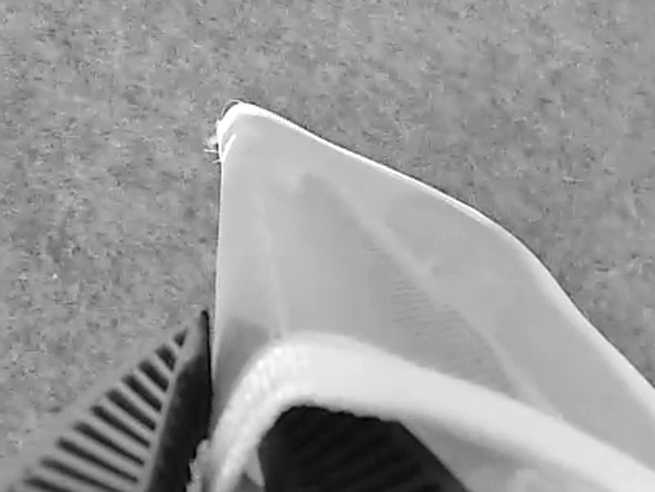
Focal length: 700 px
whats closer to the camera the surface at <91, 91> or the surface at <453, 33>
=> The surface at <91, 91>.
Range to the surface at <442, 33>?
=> 30.1 centimetres.
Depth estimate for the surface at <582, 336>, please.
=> 28.4 centimetres.
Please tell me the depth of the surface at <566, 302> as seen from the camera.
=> 29.0 centimetres.
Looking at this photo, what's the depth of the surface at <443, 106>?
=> 29.5 centimetres.
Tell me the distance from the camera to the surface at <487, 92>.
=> 30.0 centimetres.
